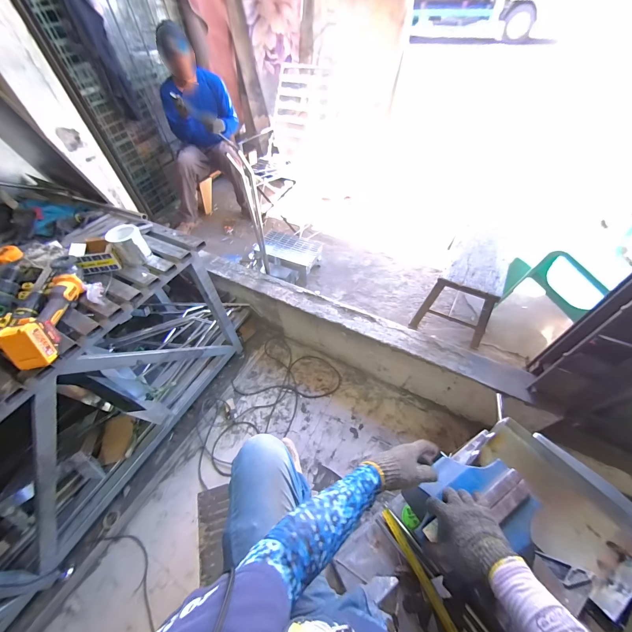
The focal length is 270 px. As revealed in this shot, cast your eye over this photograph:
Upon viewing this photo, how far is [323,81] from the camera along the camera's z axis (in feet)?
6.356

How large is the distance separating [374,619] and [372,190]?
2310 mm

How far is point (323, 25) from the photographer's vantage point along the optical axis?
5.771ft

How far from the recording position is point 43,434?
0.824 meters

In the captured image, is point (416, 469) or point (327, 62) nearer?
point (416, 469)

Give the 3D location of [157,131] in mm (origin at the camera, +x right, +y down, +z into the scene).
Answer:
(-1140, -1327, 1974)

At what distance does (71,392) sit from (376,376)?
1.471m

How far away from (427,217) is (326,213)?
31.46 inches

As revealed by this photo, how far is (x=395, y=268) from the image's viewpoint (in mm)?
1768

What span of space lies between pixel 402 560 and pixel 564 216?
2235 millimetres

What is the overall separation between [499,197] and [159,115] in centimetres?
247.8

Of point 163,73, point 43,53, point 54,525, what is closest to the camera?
point 54,525

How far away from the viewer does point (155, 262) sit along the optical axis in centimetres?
100.8

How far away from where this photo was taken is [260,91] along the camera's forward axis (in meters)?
2.230

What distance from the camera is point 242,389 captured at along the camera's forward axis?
158.6 cm

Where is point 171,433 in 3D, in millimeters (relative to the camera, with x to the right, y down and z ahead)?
(-752, 611, 1427)

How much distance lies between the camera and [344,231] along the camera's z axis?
226.9 cm

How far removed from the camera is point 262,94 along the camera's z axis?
2.212 meters

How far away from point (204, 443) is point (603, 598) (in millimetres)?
1454

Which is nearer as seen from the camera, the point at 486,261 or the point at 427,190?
the point at 486,261

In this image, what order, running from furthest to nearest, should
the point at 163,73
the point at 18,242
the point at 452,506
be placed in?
1. the point at 163,73
2. the point at 18,242
3. the point at 452,506

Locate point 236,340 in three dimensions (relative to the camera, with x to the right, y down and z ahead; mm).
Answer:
(-459, 143, 1590)

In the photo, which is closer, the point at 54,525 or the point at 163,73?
the point at 54,525
